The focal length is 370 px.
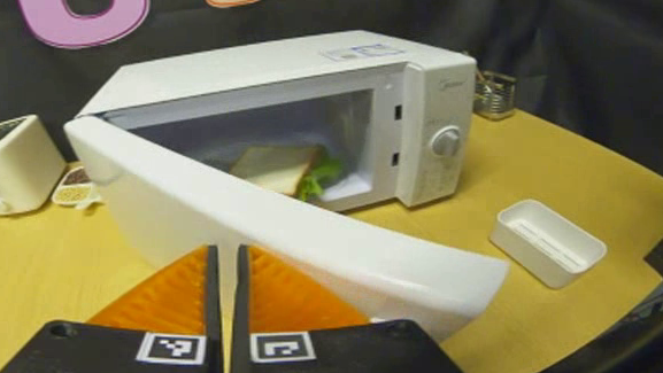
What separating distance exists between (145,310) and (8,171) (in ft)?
1.91

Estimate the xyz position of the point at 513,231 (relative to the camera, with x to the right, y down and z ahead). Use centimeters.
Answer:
(21.7, 6.9, 39.6)

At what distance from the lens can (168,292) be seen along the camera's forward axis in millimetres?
106

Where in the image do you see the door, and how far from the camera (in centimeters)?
(287, 232), 16.1 centimeters

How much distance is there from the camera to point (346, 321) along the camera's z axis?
0.342ft

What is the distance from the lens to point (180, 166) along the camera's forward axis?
0.21m

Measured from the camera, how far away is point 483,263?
14.4 cm

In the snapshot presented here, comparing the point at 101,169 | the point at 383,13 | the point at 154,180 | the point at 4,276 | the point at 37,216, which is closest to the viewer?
the point at 154,180

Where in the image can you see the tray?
(547,242)

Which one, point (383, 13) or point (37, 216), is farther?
point (383, 13)

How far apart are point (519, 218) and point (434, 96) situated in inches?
9.29

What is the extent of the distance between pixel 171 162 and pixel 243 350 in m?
0.17

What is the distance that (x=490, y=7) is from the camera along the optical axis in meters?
0.77

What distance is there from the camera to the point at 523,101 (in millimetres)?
934

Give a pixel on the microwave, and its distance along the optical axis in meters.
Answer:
(413, 92), 0.374 meters

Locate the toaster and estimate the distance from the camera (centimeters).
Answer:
[9, 162], 43.1 centimeters

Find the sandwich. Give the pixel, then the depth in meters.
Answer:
[287, 164], 0.454 meters

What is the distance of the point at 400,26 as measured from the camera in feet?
2.44

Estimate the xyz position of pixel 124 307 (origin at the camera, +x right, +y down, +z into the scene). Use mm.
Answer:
(-58, 45, 93)

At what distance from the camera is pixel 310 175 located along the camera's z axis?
44.7cm

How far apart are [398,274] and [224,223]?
0.09 m
